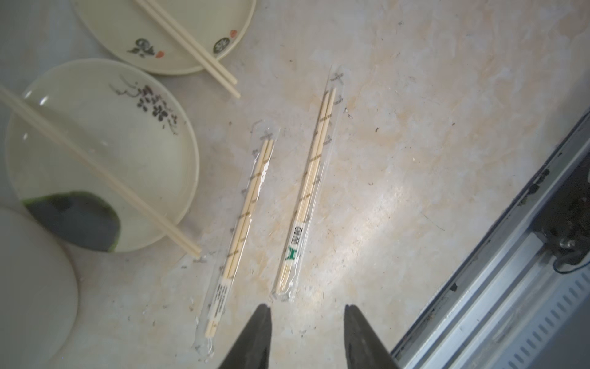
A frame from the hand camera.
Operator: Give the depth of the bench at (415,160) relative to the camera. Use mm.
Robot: 218 mm
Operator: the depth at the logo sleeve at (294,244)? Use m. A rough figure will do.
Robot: 0.21 m
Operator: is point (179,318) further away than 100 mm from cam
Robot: Yes
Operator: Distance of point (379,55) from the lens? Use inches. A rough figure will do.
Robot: 8 in
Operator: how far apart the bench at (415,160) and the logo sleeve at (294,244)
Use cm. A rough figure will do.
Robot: 15 cm
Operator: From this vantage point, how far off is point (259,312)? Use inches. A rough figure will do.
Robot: 4 in
